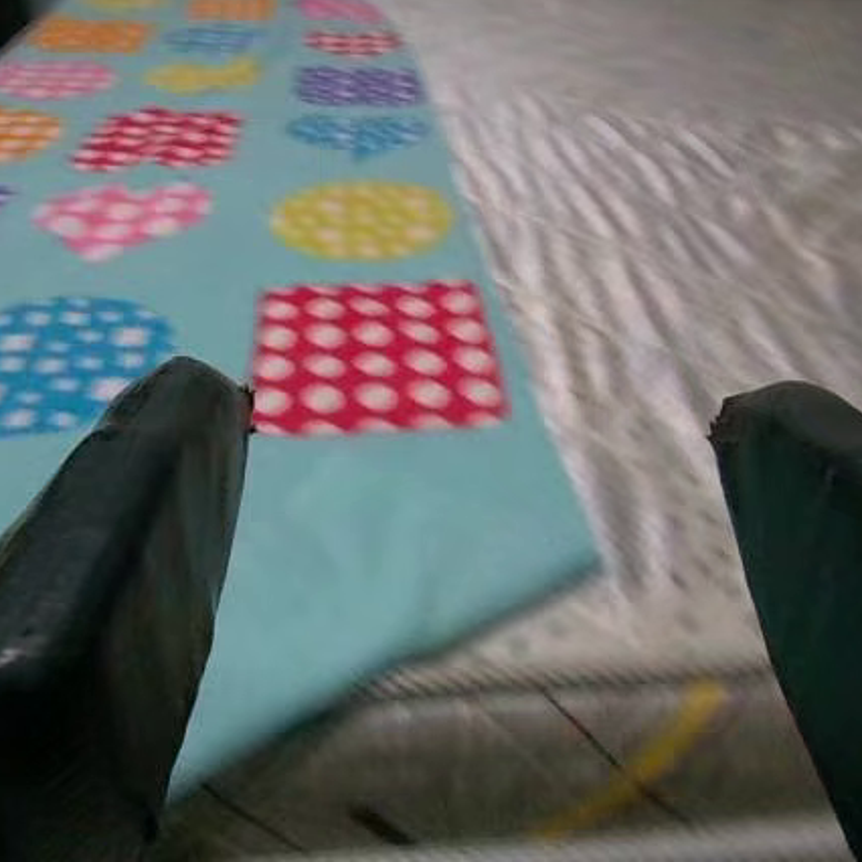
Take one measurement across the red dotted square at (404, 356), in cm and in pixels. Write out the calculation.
Physical size ≈ 13.6 cm
Edges: (253, 362), (494, 354)
Apparent size = sqrt((494 - 253)^2 + (362 - 354)^2) = 241 px
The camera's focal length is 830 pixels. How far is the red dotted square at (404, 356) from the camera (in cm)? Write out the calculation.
Depth = focal length * physical size / apparent size = 830 * 13.6 / 241 = 46.8 cm
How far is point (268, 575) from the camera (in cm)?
33.0
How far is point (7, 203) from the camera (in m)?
0.61
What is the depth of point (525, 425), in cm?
42.1
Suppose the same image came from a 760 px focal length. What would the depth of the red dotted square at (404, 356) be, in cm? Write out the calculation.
Depth = focal length * physical size / apparent size = 760 * 13.6 / 241 = 42.9 cm
